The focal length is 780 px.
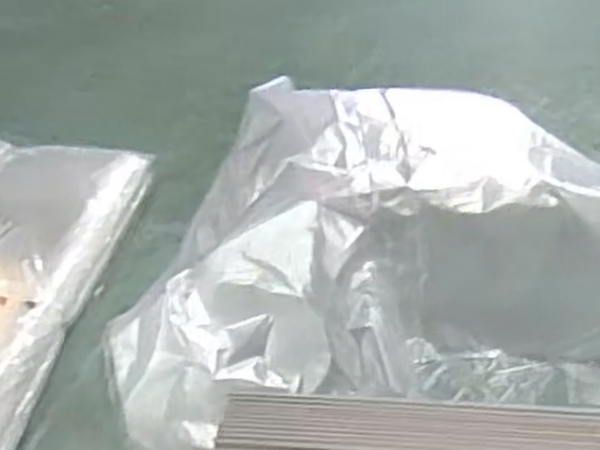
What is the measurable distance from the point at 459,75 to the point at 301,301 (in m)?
0.37

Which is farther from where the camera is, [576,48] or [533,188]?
[576,48]

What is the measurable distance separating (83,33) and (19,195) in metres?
0.28

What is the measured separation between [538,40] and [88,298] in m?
0.50

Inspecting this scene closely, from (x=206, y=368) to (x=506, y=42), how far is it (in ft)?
1.60

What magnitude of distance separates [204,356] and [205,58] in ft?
1.27

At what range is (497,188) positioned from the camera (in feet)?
1.47

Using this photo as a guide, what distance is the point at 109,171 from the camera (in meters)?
0.62

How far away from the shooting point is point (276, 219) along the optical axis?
47.2 cm

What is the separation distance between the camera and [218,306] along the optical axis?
1.622 feet

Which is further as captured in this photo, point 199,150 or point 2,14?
point 2,14

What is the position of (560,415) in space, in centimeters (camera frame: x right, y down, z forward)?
(9.8, 7.2, 28.3)

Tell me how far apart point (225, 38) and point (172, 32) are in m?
0.06

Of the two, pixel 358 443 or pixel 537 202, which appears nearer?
pixel 358 443

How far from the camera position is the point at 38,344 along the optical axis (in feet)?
1.74

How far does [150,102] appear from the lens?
0.75m

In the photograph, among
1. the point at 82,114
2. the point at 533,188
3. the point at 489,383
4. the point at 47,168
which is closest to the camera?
the point at 533,188

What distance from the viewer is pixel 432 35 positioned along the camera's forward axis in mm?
802

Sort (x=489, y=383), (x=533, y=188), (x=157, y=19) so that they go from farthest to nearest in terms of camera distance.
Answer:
(x=157, y=19)
(x=489, y=383)
(x=533, y=188)

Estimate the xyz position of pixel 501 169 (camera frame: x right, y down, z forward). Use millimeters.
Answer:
(120, -33, 455)

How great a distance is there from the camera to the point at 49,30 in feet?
2.83

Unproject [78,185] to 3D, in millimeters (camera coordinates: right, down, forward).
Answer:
(-162, -29, 618)

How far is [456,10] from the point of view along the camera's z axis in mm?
833
